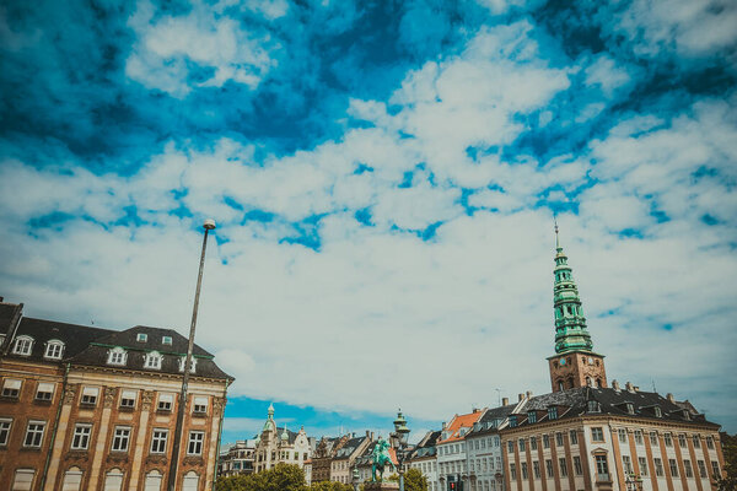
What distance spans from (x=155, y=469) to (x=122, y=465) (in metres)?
2.75

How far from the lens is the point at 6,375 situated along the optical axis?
42094 mm

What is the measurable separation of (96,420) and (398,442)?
3383cm

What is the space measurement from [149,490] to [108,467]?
13.0 ft

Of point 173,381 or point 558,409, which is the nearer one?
point 173,381

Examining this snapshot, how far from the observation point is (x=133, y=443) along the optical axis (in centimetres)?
4384

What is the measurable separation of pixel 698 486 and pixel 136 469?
6363cm

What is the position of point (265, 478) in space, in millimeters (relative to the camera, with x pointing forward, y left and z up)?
(69125, 14234, -32304)

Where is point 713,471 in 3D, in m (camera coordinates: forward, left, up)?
(63.41, -43.86, -28.85)

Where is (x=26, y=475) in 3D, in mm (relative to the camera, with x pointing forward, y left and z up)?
(40156, 27580, -18568)

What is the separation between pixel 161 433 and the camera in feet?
149

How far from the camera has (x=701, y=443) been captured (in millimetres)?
64750

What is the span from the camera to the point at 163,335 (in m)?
51.2

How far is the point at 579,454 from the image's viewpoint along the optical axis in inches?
2361

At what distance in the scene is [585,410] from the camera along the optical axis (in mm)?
62281

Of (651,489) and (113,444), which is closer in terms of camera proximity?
(113,444)

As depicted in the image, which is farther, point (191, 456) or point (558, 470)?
point (558, 470)

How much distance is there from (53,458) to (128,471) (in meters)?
5.93

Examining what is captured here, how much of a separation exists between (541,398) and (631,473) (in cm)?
1880

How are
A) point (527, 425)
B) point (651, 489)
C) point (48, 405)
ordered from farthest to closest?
point (527, 425), point (651, 489), point (48, 405)

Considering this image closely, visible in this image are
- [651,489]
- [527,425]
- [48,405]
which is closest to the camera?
[48,405]

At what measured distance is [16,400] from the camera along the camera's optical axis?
41.8 meters

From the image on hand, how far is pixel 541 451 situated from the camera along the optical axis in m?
65.4
